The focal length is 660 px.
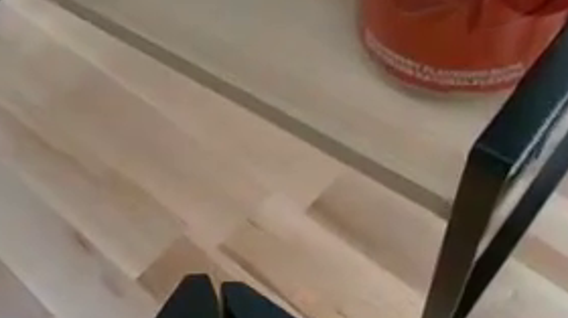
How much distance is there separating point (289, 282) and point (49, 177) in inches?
6.50

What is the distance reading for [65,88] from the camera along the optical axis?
1.430 feet

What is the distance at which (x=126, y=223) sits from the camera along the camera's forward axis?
375 millimetres

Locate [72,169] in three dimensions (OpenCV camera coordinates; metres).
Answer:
(-0.133, 0.006, 0.398)

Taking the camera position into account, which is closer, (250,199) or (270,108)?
(270,108)

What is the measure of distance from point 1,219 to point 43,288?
2.31 inches

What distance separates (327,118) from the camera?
8.73 inches

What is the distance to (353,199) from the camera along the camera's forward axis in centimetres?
37.3

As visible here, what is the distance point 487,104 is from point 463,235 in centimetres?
4.1

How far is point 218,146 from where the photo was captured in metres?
0.399

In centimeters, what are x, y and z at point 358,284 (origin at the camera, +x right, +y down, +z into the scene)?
(3.6, 6.5, 34.5)

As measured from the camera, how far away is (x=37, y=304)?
1.146 feet

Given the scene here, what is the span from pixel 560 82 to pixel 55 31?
37.6cm

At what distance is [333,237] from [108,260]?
12.6 centimetres

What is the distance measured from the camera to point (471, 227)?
0.660 ft

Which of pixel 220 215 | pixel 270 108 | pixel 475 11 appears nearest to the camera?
pixel 475 11

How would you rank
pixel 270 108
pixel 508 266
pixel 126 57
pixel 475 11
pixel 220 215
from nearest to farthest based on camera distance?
pixel 475 11 < pixel 270 108 < pixel 508 266 < pixel 220 215 < pixel 126 57

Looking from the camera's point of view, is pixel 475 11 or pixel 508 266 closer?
pixel 475 11

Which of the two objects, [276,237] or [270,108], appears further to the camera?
[276,237]

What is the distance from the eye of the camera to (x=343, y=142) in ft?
0.709

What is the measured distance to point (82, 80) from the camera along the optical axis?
17.25 inches

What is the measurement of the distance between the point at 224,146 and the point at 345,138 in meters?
0.190

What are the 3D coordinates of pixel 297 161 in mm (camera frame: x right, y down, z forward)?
(6, 2, 389)
